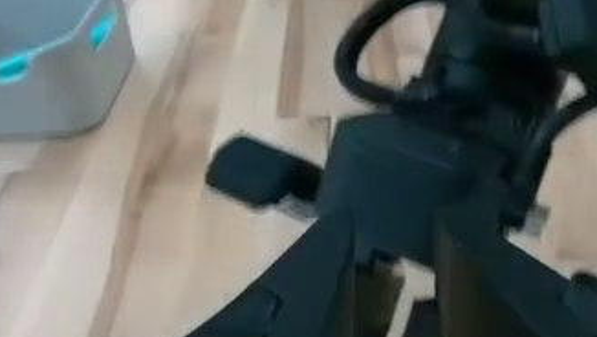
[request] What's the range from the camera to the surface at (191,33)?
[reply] around 55.6 centimetres
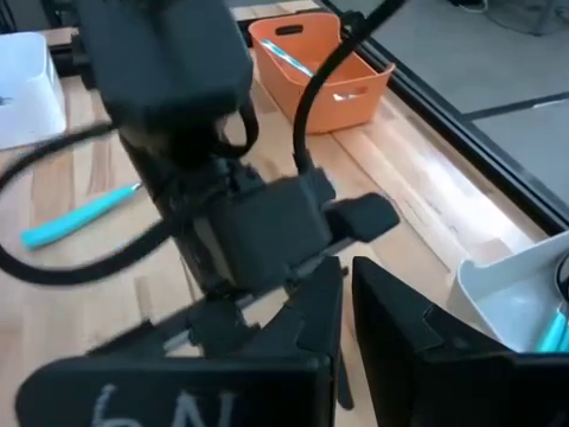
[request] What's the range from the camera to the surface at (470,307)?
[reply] around 24.9 centimetres
